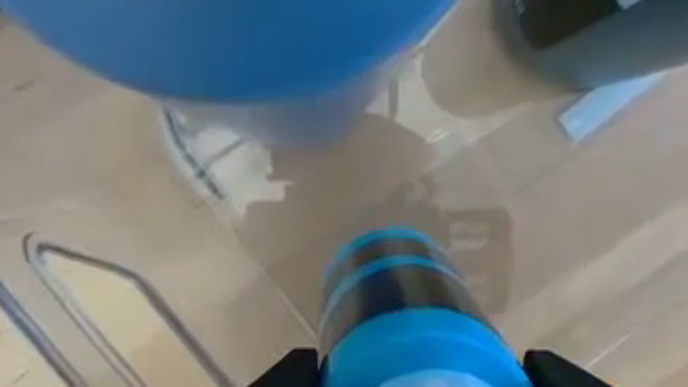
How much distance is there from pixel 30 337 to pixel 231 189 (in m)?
0.073

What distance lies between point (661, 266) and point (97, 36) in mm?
188

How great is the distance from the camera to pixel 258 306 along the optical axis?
7.70 inches

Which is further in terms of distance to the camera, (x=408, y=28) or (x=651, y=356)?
(x=651, y=356)

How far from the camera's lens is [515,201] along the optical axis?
197 millimetres

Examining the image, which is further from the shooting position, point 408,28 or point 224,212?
point 224,212

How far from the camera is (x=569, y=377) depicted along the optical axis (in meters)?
0.091

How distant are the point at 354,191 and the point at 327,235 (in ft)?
0.049

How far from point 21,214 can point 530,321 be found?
5.91 inches

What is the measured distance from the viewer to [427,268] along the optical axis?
125mm

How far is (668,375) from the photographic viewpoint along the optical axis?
20.1cm

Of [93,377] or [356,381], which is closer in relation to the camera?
[356,381]

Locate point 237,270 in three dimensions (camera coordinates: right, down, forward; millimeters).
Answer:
(-31, 23, 195)

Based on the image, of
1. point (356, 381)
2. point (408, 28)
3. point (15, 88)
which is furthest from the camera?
point (15, 88)

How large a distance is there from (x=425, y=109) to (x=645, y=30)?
0.249ft

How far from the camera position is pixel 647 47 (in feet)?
0.441

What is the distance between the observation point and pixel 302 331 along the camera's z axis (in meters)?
0.196

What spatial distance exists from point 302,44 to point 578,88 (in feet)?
0.505

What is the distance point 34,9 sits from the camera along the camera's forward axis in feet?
0.180

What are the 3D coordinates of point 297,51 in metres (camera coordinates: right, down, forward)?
(-0.004, -0.011, 0.055)

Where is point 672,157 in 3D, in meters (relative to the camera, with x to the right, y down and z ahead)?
(0.096, -0.010, 0.198)

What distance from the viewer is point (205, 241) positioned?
194 mm

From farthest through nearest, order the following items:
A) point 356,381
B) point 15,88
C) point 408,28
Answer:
1. point 15,88
2. point 356,381
3. point 408,28
